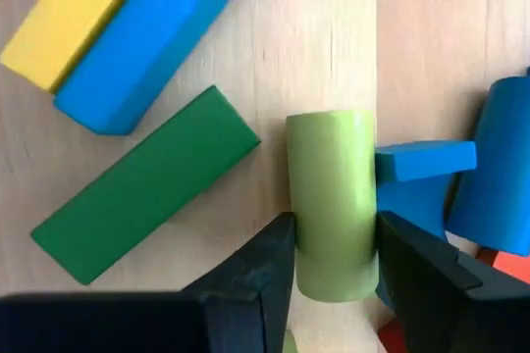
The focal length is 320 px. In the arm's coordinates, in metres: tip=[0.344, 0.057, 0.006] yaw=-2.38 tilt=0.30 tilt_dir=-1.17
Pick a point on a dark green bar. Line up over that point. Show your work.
Dark green bar: at (145, 184)
Spot straight below the gripper: (331, 229)
Error right in the image ≈ -0.059 m
Error up in the image ≈ 0.016 m
Image right, in the arm's axes = (cos(yaw), sin(yaw)) = (cos(-2.38), sin(-2.38)) = (-0.724, -0.690)
Image up, in the arm's axes = (-sin(yaw), cos(yaw)) = (0.690, -0.724)
Move = error right × image right + error up × image up = -0.059 × (-0.724, -0.690) + 0.016 × (0.690, -0.724) = (0.054, 0.029) m
Goal = tip + move = (0.344, 0.057) + (0.054, 0.029) = (0.398, 0.086) m
Length of the move = √(0.054² + 0.029²) = 0.061 m
Lined up before the move (within 0.02 m)? 0.061 ≥ 0.02, so no
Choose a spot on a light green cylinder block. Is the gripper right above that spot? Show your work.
Light green cylinder block: at (331, 200)
Spot straight below the gripper: (331, 229)
Error right in the image ≈ -0.004 m
Error up in the image ≈ 0.012 m
Image right, in the arm's axes = (cos(yaw), sin(yaw)) = (cos(-2.38), sin(-2.38)) = (-0.724, -0.690)
Image up, in the arm's axes = (-sin(yaw), cos(yaw)) = (0.690, -0.724)
Move = error right × image right + error up × image up = -0.004 × (-0.724, -0.690) + 0.012 × (0.690, -0.724) = (0.011, -0.006) m
Goal = tip + move = (0.344, 0.057) + (0.011, -0.006) = (0.355, 0.051) m
Length of the move = √(0.011² + (-0.006)²) = 0.013 m
Lined up (within 0.02 m)? 0.013 < 0.02, so yes
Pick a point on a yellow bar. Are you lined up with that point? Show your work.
Yellow bar: at (56, 36)
Spot straight below the gripper: (331, 229)
Error right in the image ≈ -0.075 m
Error up in the image ≈ 0.055 m
Image right, in the arm's axes = (cos(yaw), sin(yaw)) = (cos(-2.38), sin(-2.38)) = (-0.724, -0.690)
Image up, in the arm's axes = (-sin(yaw), cos(yaw)) = (0.690, -0.724)
Move = error right × image right + error up × image up = -0.075 × (-0.724, -0.690) + 0.055 × (0.690, -0.724) = (0.092, 0.012) m
Goal = tip + move = (0.344, 0.057) + (0.092, 0.012) = (0.436, 0.069) m
Length of the move = √(0.092² + 0.012²) = 0.093 m
Lined up (within 0.02 m)? 0.093 ≥ 0.02, so no
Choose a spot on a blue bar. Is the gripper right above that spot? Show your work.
Blue bar: at (135, 60)
Spot straight below the gripper: (331, 229)
Error right in the image ≈ -0.057 m
Error up in the image ≈ 0.050 m
Image right, in the arm's axes = (cos(yaw), sin(yaw)) = (cos(-2.38), sin(-2.38)) = (-0.724, -0.690)
Image up, in the arm's axes = (-sin(yaw), cos(yaw)) = (0.690, -0.724)
Move = error right × image right + error up × image up = -0.057 × (-0.724, -0.690) + 0.050 × (0.690, -0.724) = (0.076, 0.003) m
Goal = tip + move = (0.344, 0.057) + (0.076, 0.003) = (0.420, 0.060) m
Length of the move = √(0.076² + 0.003²) = 0.076 m
Lined up (within 0.02 m)? 0.076 ≥ 0.02, so no
